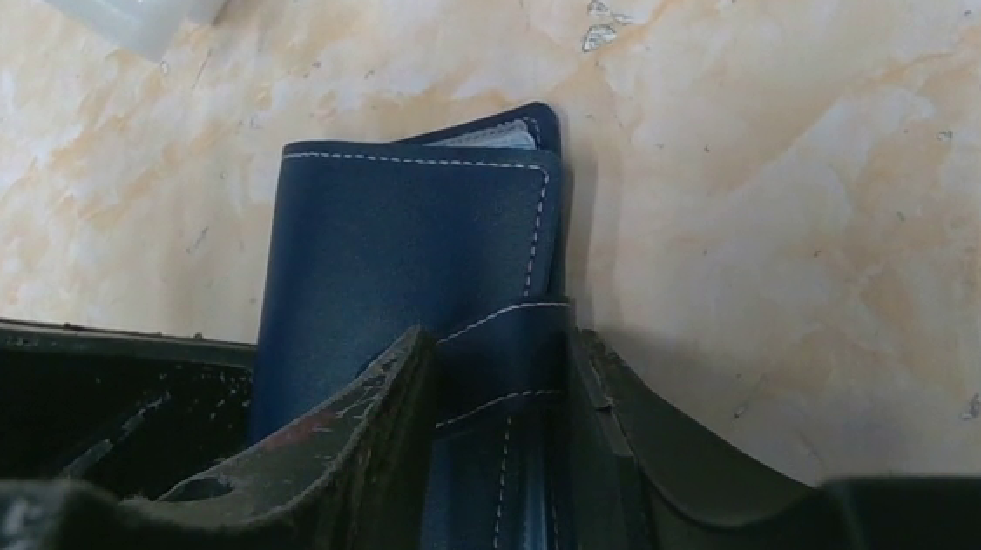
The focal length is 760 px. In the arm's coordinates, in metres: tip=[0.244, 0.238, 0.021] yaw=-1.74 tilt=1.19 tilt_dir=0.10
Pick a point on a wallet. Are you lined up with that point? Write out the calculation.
Wallet: pixel (417, 230)
Where the gripper would land, going straight down: (503, 343)
Gap right in the picture ~ -0.018 m
Gap up in the picture ~ 0.024 m
Picture right, in the arm's axes = (cos(yaw), sin(yaw)) = (cos(-1.74), sin(-1.74)) = (-0.168, -0.986)
Picture up, in the arm's axes = (-sin(yaw), cos(yaw)) = (0.986, -0.168)
Move = gap right * picture right + gap up * picture up = -0.018 * (-0.168, -0.986) + 0.024 * (0.986, -0.168) = (0.027, 0.014) m
Target = tip + move = (0.244, 0.238) + (0.027, 0.014) = (0.271, 0.252) m
Distance to move = sqrt(0.027**2 + 0.014**2) = 0.030 m
Lined up (within 0.02 m)? 0.030 >= 0.02, so no
